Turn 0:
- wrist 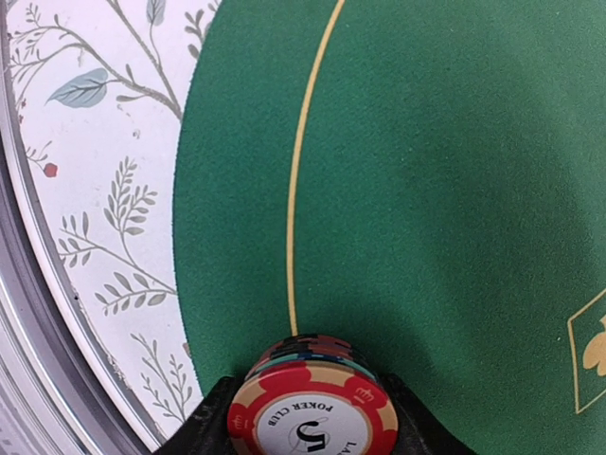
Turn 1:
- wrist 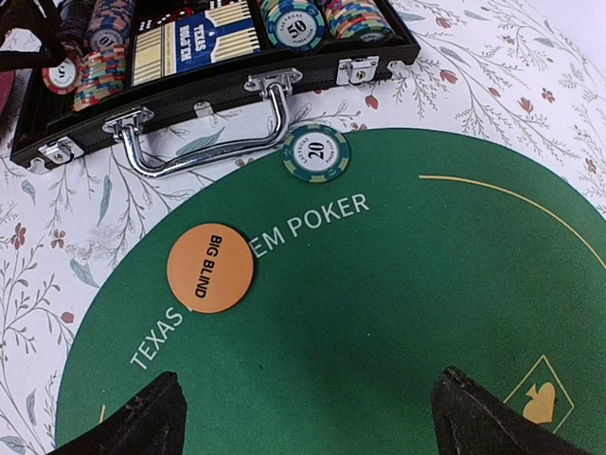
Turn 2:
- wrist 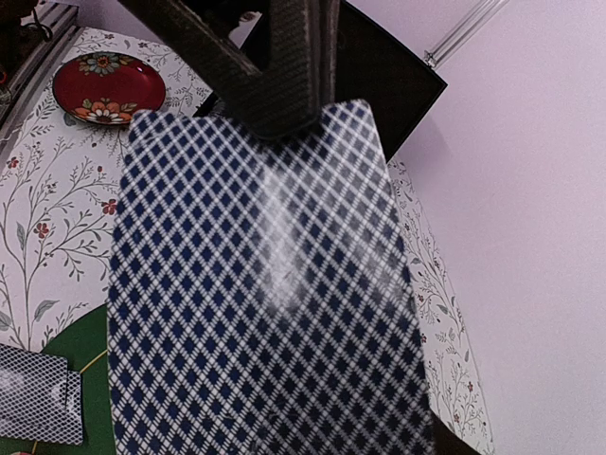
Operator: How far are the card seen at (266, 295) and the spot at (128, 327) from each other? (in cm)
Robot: About 2.6 centimetres apart.
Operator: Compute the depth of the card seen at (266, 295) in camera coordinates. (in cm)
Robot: About 5.8 centimetres.
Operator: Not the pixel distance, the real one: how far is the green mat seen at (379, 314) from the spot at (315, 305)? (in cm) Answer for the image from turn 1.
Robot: Around 3.4 centimetres.
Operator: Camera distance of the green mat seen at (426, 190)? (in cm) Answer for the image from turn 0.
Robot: It's roughly 8.6 centimetres from the lens.
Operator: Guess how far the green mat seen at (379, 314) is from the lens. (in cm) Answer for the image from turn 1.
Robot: The depth is 16.4 centimetres.
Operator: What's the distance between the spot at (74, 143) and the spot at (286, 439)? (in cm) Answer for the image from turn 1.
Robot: I get 22.1 centimetres.
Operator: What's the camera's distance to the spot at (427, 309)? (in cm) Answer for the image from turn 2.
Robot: Around 49.0 centimetres.
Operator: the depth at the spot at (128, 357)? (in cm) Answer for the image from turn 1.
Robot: Around 15.5 centimetres.
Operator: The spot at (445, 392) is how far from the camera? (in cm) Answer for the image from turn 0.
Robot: Maybe 9.1 centimetres.
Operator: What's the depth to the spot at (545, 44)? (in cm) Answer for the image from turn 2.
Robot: Close to 42.7 centimetres.
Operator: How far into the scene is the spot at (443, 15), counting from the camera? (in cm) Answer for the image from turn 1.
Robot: Approximately 24.1 centimetres.
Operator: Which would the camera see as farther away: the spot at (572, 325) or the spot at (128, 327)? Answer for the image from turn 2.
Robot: My answer is the spot at (572, 325).
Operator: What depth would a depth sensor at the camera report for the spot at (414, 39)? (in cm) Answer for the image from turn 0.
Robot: 8.2 centimetres from the camera.
